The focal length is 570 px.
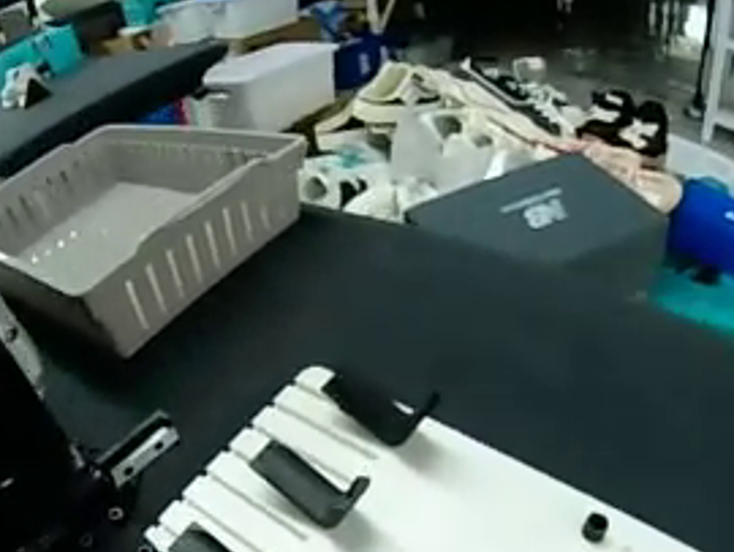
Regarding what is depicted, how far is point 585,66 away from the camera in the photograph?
11.471 ft

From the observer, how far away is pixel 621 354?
14.06 inches

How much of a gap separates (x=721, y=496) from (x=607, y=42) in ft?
14.179

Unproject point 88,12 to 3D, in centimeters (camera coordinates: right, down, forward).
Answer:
(-177.2, -190.0, 324.7)

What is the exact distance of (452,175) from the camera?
0.946m

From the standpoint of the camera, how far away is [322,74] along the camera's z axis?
1845 mm

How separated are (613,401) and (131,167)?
59.6 centimetres

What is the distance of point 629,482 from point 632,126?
42.40 inches

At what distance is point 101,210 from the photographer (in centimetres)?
64.0

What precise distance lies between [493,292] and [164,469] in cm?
26.2

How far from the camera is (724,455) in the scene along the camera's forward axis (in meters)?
0.283

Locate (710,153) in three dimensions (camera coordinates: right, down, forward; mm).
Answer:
(1000, -437, 1485)

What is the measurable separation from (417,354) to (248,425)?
0.119 metres

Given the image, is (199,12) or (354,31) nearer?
(199,12)

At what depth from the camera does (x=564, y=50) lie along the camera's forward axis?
375.7cm

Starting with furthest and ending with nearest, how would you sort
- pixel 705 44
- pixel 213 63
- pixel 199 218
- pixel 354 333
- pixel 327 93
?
pixel 705 44
pixel 327 93
pixel 213 63
pixel 199 218
pixel 354 333

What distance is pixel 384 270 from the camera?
0.457 m

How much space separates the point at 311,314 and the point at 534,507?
0.221 m

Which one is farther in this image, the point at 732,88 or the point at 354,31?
the point at 354,31

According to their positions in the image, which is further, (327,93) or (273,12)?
(273,12)

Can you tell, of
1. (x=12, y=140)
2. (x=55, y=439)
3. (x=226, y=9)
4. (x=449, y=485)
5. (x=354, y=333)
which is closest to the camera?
(x=55, y=439)

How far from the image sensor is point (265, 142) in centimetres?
52.8

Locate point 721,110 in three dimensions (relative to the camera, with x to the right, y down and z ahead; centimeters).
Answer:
(181.8, -102.0, 256.2)
